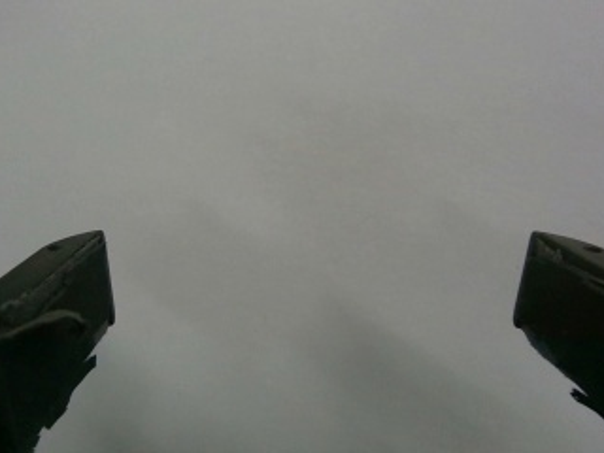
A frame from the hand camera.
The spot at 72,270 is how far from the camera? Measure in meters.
0.073 m from the camera.
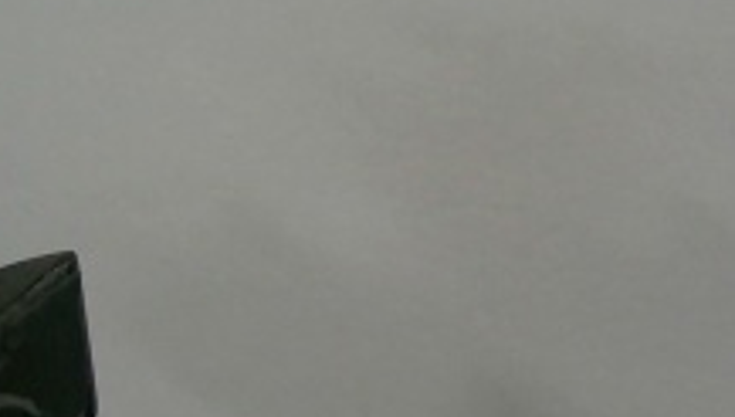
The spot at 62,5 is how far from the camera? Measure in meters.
0.214 m from the camera.
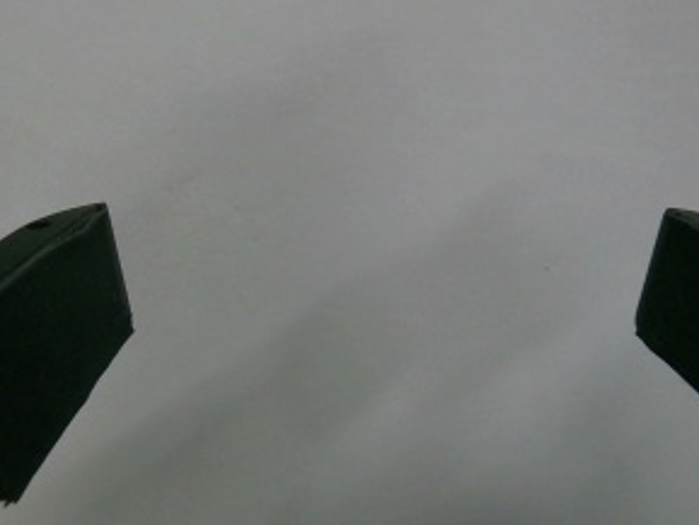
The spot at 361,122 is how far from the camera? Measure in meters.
0.164 m from the camera.
